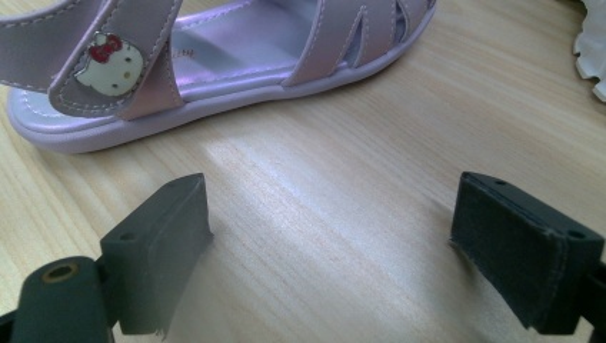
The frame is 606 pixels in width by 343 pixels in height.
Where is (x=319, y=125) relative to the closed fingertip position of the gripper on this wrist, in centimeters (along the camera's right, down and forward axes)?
(-0.2, -2.5, 1.2)

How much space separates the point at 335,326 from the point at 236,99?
8.5cm

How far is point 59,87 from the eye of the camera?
79 mm

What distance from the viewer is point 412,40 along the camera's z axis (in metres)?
0.132

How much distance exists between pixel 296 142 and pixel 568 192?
9.9 centimetres

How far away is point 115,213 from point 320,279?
0.244ft

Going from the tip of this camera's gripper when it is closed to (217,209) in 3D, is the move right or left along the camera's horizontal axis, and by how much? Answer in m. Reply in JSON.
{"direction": "left", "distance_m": 0.038}

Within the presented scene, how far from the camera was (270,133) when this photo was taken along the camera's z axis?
0.402ft

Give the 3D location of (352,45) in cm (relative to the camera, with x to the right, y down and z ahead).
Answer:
(1.9, -4.8, 11.8)

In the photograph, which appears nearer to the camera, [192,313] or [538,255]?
[538,255]

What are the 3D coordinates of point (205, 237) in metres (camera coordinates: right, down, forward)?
(-0.032, 0.022, 0.101)

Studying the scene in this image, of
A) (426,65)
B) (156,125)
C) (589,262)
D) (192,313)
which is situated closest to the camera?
(589,262)

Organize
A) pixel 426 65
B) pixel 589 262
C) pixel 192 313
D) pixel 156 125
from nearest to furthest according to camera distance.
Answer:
pixel 589 262 < pixel 192 313 < pixel 156 125 < pixel 426 65

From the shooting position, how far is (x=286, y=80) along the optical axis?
0.384 feet

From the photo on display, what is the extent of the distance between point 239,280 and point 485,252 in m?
0.069

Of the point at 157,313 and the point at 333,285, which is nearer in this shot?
the point at 157,313

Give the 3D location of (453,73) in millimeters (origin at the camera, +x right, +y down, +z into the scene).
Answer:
(67, -43, 137)

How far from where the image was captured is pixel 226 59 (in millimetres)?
123

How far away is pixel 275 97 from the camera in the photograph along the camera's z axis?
0.123m

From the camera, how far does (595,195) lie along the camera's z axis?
0.357ft

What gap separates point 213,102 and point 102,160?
0.049 meters

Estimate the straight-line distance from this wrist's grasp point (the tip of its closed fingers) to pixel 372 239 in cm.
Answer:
2.4

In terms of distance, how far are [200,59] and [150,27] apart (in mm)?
40

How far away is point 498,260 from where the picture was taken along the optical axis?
73 millimetres

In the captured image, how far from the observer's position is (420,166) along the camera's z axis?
11.5 centimetres

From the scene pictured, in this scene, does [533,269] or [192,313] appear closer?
[533,269]

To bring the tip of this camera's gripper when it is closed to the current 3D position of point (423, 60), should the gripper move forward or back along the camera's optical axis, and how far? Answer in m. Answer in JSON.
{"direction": "forward", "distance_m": 0.028}
